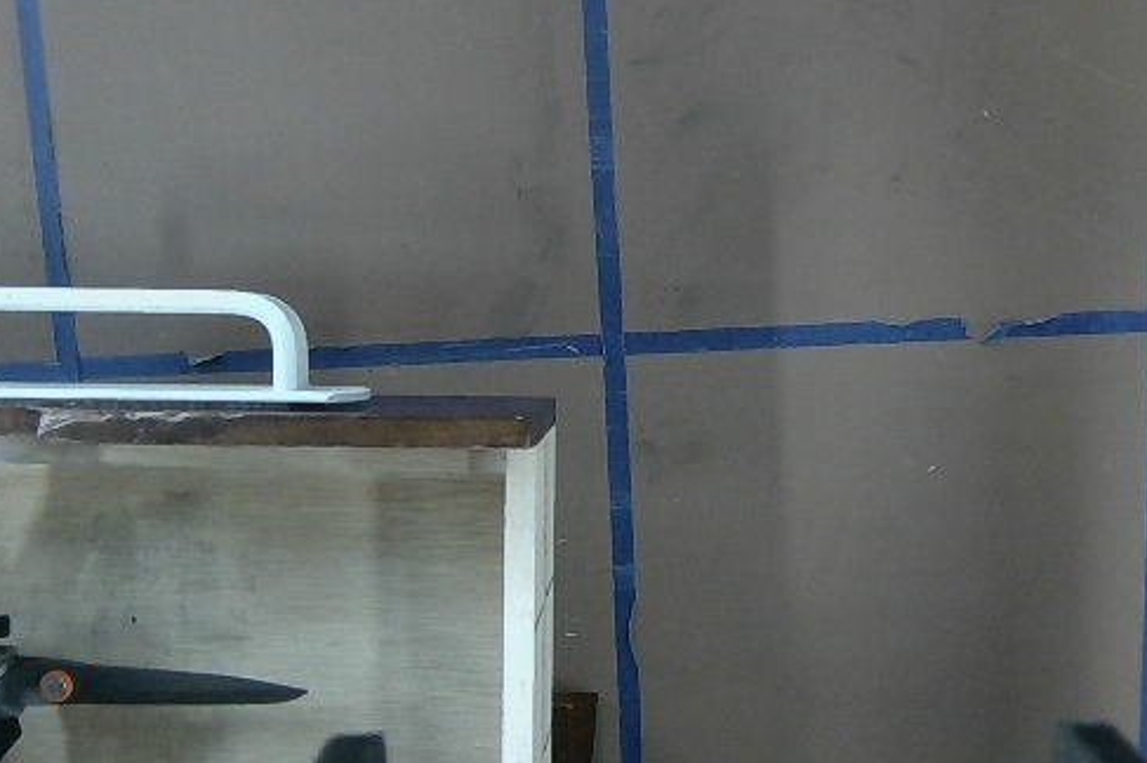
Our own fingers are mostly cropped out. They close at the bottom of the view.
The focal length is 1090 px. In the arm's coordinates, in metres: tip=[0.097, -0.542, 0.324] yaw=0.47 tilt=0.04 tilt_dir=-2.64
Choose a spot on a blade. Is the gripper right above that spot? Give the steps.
Blade: at (38, 679)
Spot straight below the gripper: (690, 413)
Error right in the image ≈ -0.224 m
Error up in the image ≈ -0.069 m
Image right, in the arm's axes = (cos(yaw), sin(yaw)) = (cos(0.47), sin(0.47)) = (0.892, 0.453)
Image up, in the arm's axes = (-sin(yaw), cos(yaw)) = (-0.453, 0.892)
Move = error right × image right + error up × image up = -0.224 × (0.892, 0.453) + (-0.069) × (-0.453, 0.892) = (-0.169, -0.163) m
New position = tip + move = (0.097, -0.542) + (-0.169, -0.163) = (-0.072, -0.705) m
Length of the move = √((-0.169)² + (-0.163)²) = 0.235 m
Lined up (within 0.02 m)? 0.235 ≥ 0.02, so no
